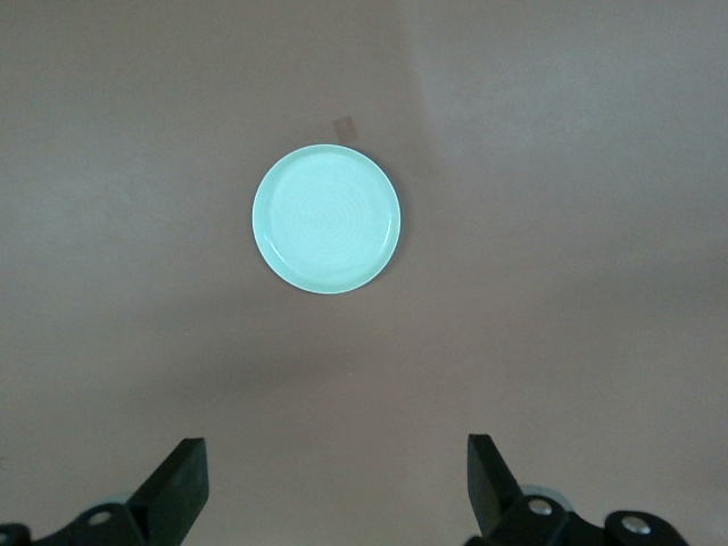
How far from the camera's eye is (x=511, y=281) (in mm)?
567

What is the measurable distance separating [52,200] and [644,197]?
751 millimetres

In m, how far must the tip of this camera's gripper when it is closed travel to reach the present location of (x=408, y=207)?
0.423

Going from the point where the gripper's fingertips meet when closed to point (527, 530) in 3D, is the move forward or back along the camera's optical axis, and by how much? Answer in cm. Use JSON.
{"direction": "back", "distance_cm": 6.8}

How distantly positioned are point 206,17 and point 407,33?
240mm

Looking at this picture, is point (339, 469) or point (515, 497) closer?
point (515, 497)

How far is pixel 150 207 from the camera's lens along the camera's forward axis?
1.853ft

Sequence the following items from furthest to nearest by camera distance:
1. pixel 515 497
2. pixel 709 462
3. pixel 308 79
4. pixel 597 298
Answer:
1. pixel 709 462
2. pixel 597 298
3. pixel 308 79
4. pixel 515 497

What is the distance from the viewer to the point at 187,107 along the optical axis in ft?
1.773

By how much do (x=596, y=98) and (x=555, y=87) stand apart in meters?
0.051

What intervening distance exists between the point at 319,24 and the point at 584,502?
0.727 m

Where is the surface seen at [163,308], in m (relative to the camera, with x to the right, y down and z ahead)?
(-0.274, 0.041, 0.589)

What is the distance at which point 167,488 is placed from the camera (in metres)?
0.120

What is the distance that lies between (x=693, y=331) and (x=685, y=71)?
1.057 feet

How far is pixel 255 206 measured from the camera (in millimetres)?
555

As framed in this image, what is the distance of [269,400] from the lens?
60.9cm

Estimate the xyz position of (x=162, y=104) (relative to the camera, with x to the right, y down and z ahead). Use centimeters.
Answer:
(-25.4, -21.5, 54.1)

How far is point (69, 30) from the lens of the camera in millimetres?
529

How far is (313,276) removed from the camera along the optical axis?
0.573 m

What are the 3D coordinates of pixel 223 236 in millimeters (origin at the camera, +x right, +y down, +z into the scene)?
(-186, -54, 569)

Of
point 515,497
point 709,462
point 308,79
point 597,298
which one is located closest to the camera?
point 515,497

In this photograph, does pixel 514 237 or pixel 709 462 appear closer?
pixel 514 237

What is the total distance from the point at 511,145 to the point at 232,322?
1.386ft

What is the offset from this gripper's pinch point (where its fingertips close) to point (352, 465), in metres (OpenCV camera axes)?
(-0.012, 0.204, 0.459)

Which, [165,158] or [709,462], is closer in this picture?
[165,158]

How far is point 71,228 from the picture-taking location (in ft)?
1.879

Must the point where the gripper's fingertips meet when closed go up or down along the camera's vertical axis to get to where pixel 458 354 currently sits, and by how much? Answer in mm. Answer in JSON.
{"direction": "down", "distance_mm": 40}
